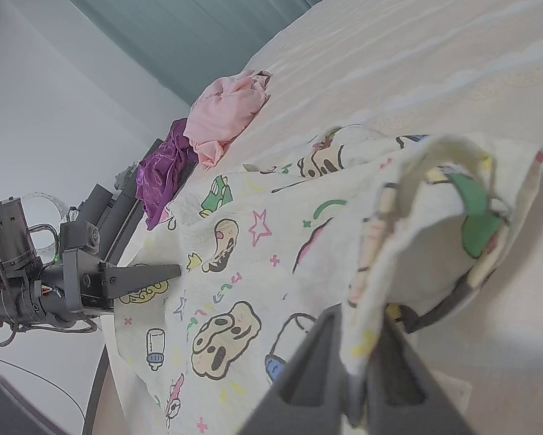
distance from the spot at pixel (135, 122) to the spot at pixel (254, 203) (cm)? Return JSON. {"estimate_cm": 257}
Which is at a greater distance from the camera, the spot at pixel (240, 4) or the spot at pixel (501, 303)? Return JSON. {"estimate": "spot at pixel (240, 4)"}
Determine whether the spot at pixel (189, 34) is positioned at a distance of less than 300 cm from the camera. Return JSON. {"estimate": true}
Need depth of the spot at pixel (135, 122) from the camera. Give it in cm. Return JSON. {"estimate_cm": 225}
